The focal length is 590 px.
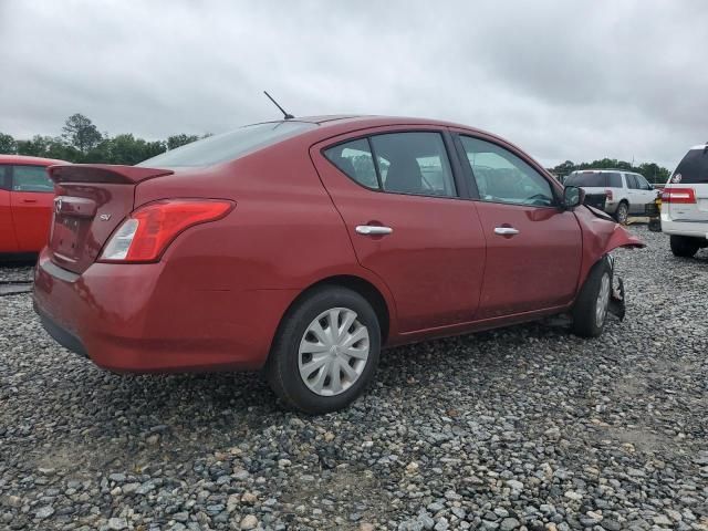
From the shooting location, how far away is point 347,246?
299 cm

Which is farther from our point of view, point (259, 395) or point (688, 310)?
point (688, 310)

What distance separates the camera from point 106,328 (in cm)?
250

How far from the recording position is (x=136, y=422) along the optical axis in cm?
300

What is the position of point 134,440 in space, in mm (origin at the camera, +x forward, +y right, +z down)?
(2814, -1041, 831)

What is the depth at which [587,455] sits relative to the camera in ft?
9.12

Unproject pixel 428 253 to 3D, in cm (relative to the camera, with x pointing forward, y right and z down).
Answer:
(336, 42, -7)

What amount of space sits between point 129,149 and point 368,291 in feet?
130

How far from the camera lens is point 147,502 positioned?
2324 millimetres

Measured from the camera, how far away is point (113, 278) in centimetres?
249

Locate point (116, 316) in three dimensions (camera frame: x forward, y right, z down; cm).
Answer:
(248, -99, 21)

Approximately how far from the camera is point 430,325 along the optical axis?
11.6 ft

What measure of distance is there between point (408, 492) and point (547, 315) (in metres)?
2.39

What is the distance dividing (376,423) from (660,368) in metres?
2.27

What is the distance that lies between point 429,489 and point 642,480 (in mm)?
935

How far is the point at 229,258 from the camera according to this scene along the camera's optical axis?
8.58ft

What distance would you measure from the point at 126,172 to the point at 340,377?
1.45 metres

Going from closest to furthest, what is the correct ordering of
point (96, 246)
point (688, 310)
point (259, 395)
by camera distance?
point (96, 246), point (259, 395), point (688, 310)

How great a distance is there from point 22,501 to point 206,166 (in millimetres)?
1600

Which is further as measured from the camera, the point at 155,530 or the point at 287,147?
the point at 287,147

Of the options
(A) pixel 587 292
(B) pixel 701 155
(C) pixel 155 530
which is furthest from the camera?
(B) pixel 701 155

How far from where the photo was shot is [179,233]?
251 cm

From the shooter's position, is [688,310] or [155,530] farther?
[688,310]
